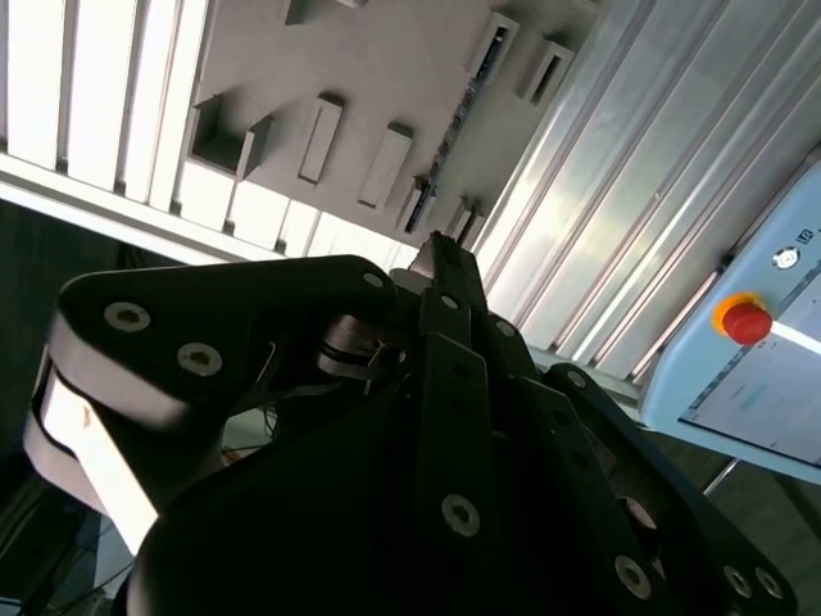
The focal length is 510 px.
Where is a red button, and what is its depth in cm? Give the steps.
Position in the image: (748, 324)
Endpoints: (731, 308), (762, 339)
Span in the image = sqrt((762 - 731)^2 + (339 - 308)^2) = 44 px
Physical span ≈ 3.0 cm
Depth = focal length * physical span / span in the image = 510 * 3.0 / 44 = 34.8 cm
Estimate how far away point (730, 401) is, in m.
0.416
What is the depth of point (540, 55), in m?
0.295
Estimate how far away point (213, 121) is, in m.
0.324
